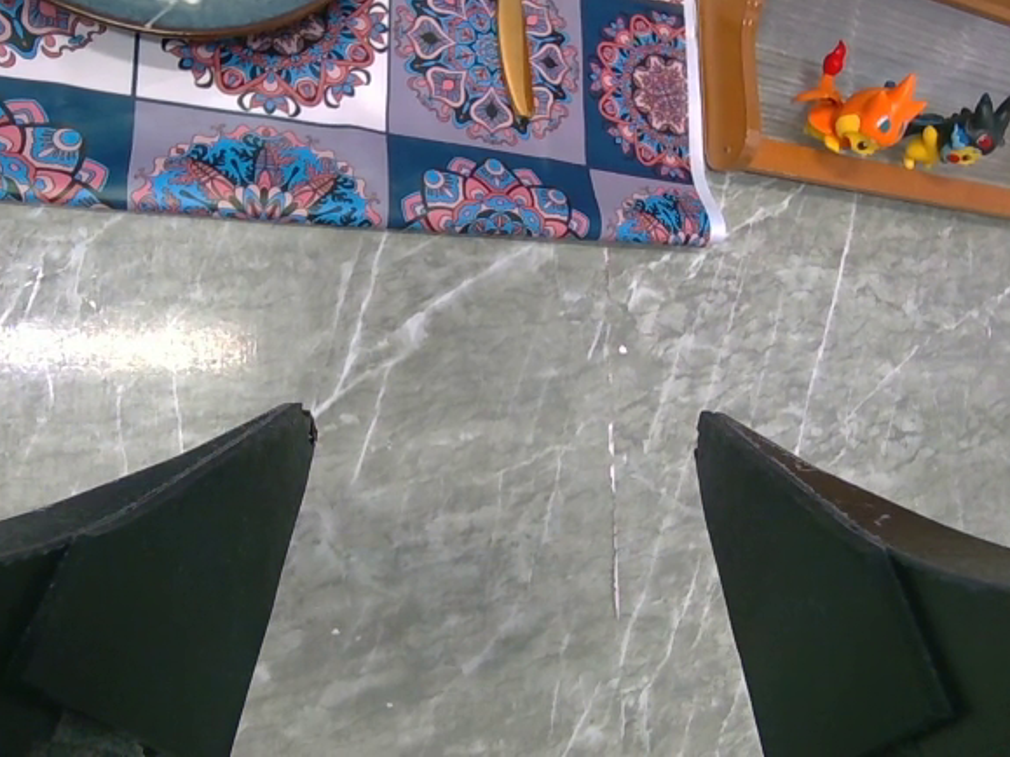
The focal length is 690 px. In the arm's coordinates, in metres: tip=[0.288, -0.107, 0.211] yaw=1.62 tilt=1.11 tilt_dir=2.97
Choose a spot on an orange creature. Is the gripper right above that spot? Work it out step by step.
Orange creature: at (867, 121)
Going straight down, the gripper lands at: (352, 447)
Offset right in the picture ≈ 0.270 m
Offset up in the picture ≈ 0.191 m
Picture right, in the arm's axes = (cos(yaw), sin(yaw)) = (cos(1.62), sin(1.62)) = (-0.049, 0.999)
Picture up, in the arm's axes = (-sin(yaw), cos(yaw)) = (-0.999, -0.049)
Move = offset right · picture right + offset up · picture up = 0.270 · (-0.049, 0.999) + 0.191 · (-0.999, -0.049) = (-0.204, 0.260) m
Target = tip + move = (0.288, -0.107) + (-0.204, 0.260) = (0.084, 0.153) m
Length of the move = √((-0.204)² + 0.260²) = 0.330 m
Lined up (within 0.02 m)? 0.330 ≥ 0.02, so no
